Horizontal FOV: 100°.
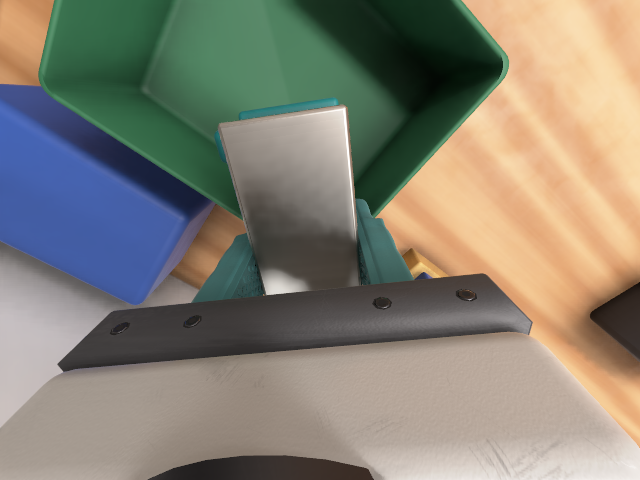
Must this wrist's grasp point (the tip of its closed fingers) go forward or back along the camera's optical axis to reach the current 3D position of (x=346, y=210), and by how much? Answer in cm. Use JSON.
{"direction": "back", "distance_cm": 7.0}

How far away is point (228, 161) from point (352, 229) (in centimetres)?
5.9

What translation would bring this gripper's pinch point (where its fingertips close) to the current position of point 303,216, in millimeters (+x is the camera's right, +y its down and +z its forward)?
(-3, 3, -69)

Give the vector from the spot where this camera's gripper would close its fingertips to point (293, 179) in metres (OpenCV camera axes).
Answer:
(-0.006, -0.012, -0.076)

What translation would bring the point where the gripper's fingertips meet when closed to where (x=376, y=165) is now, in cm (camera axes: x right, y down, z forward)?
(5.8, -5.7, 6.8)

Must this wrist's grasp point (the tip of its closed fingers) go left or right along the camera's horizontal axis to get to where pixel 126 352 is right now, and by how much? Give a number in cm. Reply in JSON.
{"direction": "left", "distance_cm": 4.2}

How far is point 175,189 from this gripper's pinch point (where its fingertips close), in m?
0.13

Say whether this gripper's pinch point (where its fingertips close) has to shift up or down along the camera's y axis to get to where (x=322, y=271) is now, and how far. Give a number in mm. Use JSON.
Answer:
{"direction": "down", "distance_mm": 28}

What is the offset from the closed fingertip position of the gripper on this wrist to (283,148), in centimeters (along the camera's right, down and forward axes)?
(-1.0, -2.2, -8.1)

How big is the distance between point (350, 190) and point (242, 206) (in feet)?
0.15

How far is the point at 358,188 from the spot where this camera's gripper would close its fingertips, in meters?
0.09

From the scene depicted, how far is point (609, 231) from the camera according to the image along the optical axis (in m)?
0.31

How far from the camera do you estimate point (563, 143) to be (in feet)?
0.86

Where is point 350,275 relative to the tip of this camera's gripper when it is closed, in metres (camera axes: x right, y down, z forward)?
(0.019, 0.030, -0.056)

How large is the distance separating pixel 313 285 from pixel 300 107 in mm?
102

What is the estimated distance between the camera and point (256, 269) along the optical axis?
0.13m

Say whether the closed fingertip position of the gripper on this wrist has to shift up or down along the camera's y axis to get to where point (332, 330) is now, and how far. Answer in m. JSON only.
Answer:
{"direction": "down", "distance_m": 0.034}

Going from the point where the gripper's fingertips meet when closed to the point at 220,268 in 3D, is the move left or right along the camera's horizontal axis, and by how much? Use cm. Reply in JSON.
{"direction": "left", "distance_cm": 3.9}

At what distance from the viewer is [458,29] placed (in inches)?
6.12

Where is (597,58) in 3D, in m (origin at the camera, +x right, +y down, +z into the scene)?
(0.240, -0.157, 0.231)
